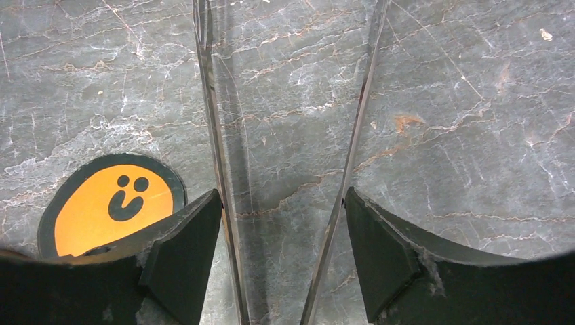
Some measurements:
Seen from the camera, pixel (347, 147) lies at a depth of 19 cm.
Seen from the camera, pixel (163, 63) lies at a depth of 21 cm.
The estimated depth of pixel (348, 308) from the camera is 17 cm.
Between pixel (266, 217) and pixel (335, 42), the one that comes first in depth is pixel (266, 217).
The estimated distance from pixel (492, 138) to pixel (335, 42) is 12 cm.
